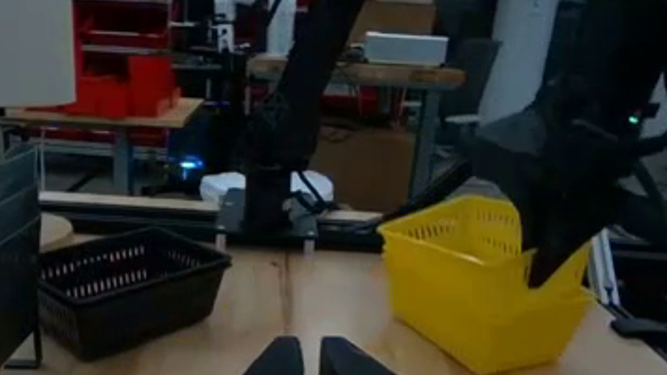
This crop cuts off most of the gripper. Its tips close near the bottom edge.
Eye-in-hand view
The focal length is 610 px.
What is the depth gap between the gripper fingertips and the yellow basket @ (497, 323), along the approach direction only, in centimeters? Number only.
34.1
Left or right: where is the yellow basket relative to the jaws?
right
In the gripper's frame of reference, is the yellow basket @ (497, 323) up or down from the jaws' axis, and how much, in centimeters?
15.3 down
